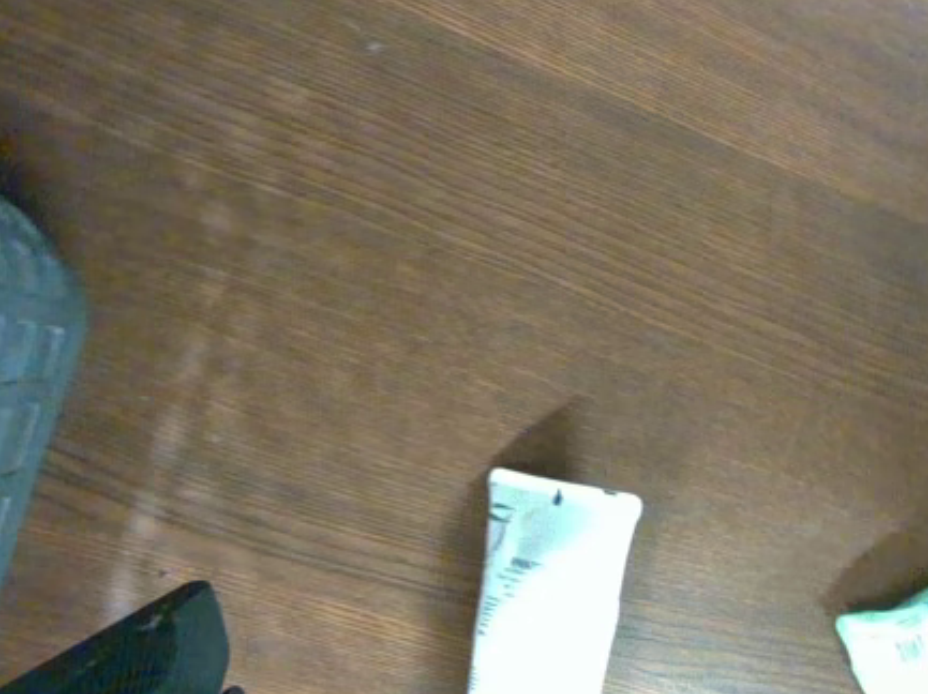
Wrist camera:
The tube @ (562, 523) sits 0.317 meters from the camera.
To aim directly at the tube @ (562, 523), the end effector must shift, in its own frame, down.
